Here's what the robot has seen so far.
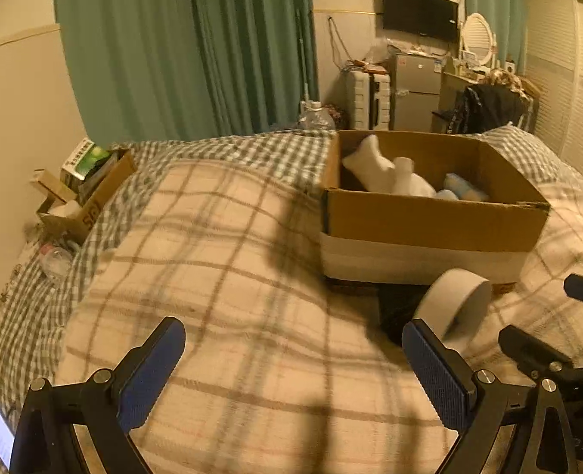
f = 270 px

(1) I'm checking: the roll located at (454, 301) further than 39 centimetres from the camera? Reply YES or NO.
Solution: NO
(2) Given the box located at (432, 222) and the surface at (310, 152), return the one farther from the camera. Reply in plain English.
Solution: The surface at (310, 152), by depth.
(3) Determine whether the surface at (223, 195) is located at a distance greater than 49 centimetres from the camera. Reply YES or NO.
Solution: NO
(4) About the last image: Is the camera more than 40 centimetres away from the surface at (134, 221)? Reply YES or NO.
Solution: NO
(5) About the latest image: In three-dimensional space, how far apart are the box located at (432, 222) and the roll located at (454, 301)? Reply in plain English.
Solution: They're about 6.2 centimetres apart.
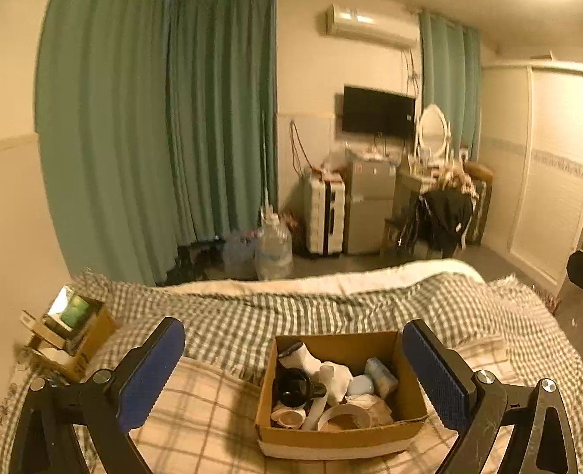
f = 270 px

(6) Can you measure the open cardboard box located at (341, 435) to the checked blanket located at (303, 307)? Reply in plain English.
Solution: Somewhere around 37.5 centimetres.
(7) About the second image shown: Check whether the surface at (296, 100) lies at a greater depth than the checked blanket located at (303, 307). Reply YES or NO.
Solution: YES
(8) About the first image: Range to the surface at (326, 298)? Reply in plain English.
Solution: Depth: 23.0 centimetres.
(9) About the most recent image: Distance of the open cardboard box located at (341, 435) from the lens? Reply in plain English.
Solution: Roughly 24.2 centimetres from the viewpoint.
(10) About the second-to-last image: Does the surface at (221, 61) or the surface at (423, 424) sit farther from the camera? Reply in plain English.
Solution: The surface at (221, 61) is further away.
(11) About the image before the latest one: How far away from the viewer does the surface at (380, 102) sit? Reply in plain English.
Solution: Looks like 165.9 centimetres.
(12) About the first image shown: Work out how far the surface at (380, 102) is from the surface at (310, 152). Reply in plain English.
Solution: Approximately 160.3 centimetres.
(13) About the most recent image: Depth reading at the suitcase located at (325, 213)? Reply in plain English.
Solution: Close to 200.6 centimetres.
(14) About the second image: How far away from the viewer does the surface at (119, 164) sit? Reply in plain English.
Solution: 115.6 centimetres, roughly.
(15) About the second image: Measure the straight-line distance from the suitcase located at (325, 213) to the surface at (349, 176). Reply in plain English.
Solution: Roughly 35.3 centimetres.
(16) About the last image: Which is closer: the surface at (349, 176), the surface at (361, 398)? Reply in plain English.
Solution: Looks like the surface at (361, 398).
